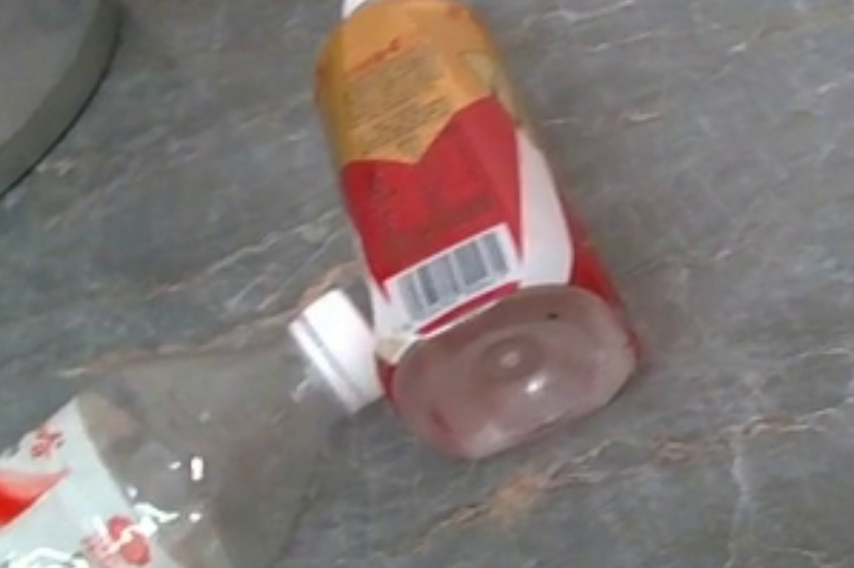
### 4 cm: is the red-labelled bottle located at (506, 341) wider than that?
yes

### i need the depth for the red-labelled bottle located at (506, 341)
approx. 28.3 cm

